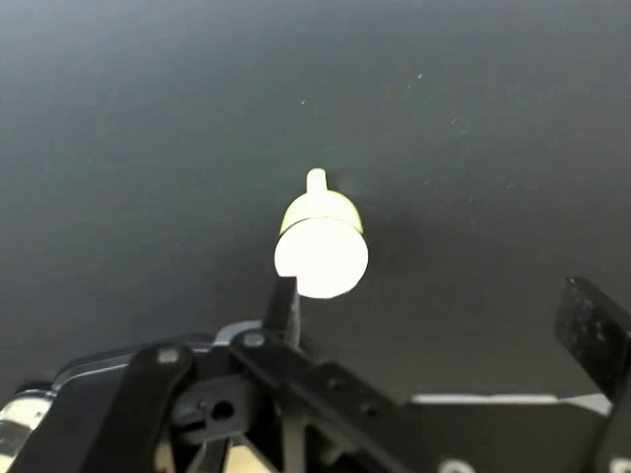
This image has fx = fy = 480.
i need the depth for the mug located at (322, 246)
Report lengths in centimeters.
Answer: 46.1
Estimate the camera's range to point (496, 432). Report lengths in centimeters.
Answer: 8.6
Which is the more faraway one, point (230, 33) or point (244, 380)?
Answer: point (230, 33)
